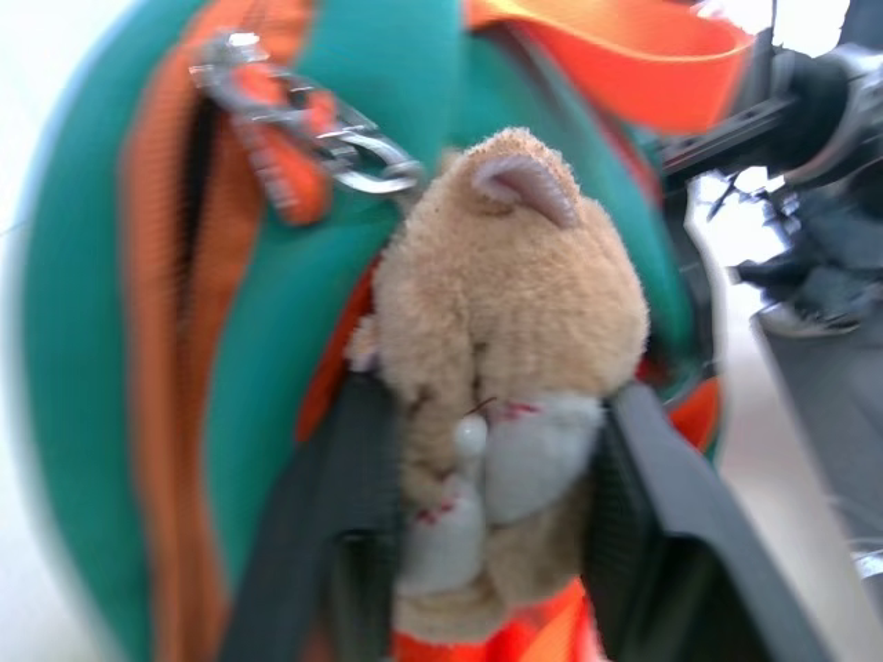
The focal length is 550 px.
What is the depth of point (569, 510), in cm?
7.4
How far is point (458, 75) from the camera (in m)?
0.094
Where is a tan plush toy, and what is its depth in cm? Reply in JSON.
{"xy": [507, 324], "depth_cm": 7.3}
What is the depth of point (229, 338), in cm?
8.4
